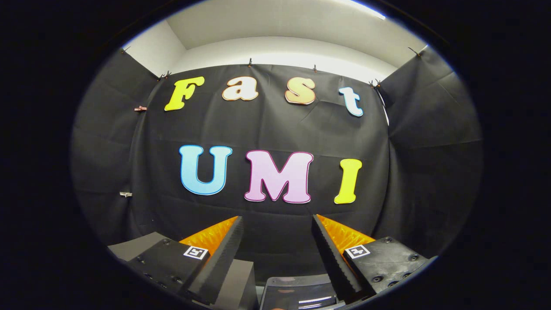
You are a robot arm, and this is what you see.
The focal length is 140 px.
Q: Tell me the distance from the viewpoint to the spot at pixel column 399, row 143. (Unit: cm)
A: ~65.8 cm.
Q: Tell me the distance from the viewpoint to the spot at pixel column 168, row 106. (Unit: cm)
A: ~78.4 cm.
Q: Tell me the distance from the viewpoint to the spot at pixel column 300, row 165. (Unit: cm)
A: ~68.0 cm.
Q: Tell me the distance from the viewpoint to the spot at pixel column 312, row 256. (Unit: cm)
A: ~57.3 cm.
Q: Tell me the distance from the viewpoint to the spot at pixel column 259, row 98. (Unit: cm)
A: ~75.4 cm.
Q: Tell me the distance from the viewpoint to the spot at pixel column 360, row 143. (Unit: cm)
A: ~71.3 cm.
